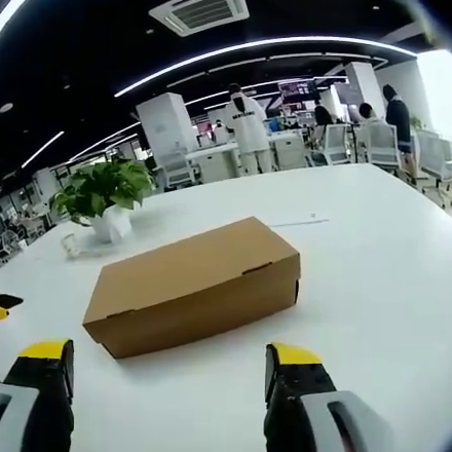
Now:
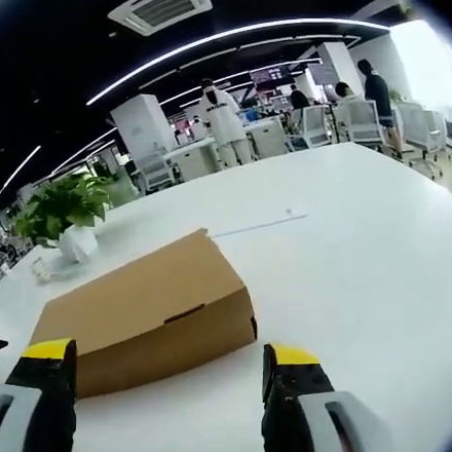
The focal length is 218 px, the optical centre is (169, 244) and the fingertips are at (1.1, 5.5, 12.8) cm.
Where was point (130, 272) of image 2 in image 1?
[183, 247]
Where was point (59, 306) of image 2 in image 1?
[113, 271]
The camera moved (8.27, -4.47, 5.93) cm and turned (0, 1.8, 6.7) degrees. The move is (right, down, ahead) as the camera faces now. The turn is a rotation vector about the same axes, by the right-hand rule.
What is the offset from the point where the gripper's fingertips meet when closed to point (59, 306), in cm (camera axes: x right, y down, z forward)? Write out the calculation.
Match in image 1: (113, 271)
Lens distortion: too large to triangulate
Depth ≈ 30.3 cm
Right of the camera ≈ -17.5 cm
Down from the camera ≈ 9.8 cm
From the fingertips = (right, down, depth) - fingertips = (-17.5, 9.8, 30.3) - (1.1, 5.5, 12.8) = (-18.6, 4.3, 17.5) cm
Between the fingers? no
